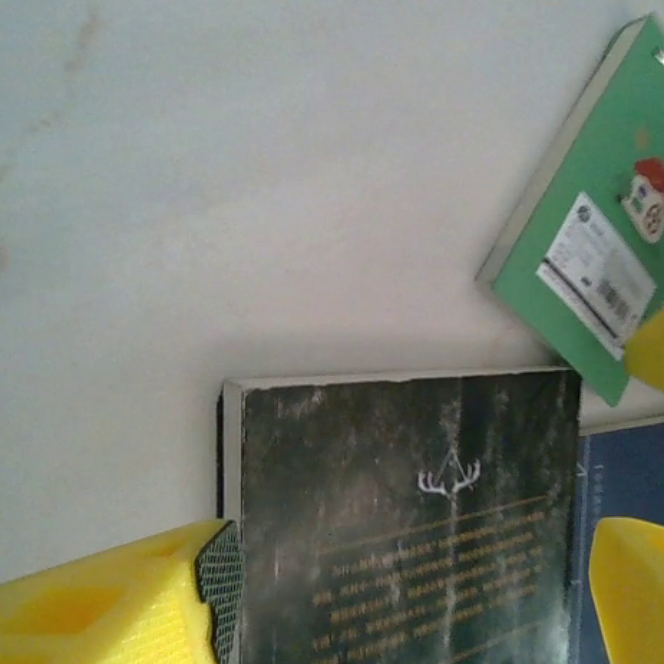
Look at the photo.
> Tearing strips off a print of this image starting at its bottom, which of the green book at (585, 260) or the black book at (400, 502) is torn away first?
the black book
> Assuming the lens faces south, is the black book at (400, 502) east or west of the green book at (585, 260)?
east
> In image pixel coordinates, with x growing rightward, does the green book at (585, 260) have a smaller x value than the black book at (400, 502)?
no
